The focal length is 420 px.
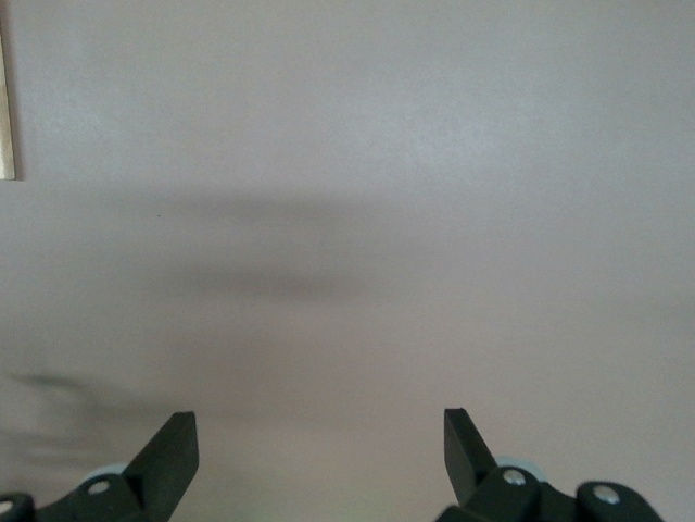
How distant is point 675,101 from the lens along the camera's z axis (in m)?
0.482

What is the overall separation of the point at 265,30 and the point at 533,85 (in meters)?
0.318

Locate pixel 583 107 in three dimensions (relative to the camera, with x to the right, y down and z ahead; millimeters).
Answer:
(274, -182, 488)

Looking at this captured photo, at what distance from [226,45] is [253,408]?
0.474m

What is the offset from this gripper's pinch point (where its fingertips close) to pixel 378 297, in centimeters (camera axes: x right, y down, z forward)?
(4.8, -1.4, 38.9)

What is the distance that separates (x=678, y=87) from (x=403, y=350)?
451mm

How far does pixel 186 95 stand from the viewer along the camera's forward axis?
0.505 meters

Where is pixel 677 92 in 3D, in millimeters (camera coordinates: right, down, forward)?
(376, -195, 480)

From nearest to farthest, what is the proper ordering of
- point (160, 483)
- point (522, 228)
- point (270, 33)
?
point (160, 483), point (270, 33), point (522, 228)

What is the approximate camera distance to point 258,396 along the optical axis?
1.942 feet

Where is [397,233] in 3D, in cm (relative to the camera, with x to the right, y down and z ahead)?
(6.0, -3.7, 53.2)

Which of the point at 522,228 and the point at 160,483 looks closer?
the point at 160,483

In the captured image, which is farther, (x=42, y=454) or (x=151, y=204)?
(x=42, y=454)

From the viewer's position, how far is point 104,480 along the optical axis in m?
0.106

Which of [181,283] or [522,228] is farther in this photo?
[181,283]

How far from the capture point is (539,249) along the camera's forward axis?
20.84 inches

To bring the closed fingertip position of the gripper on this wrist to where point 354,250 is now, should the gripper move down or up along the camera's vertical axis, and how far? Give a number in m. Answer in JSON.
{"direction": "up", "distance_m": 0.075}

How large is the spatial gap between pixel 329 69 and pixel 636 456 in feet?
2.184

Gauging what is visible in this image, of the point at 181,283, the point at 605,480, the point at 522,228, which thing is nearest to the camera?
the point at 522,228

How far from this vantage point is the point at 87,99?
51.1 centimetres

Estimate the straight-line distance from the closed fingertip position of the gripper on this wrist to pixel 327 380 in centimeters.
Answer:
43.1

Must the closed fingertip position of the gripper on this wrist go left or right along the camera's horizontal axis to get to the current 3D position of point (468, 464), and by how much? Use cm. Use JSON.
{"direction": "right", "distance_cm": 4.4}

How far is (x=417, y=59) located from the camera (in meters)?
0.484

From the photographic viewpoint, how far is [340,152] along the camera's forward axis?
51.2cm

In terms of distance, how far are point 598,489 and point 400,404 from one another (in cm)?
50.9

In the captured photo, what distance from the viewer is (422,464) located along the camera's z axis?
0.606 metres

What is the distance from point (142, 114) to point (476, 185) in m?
0.418
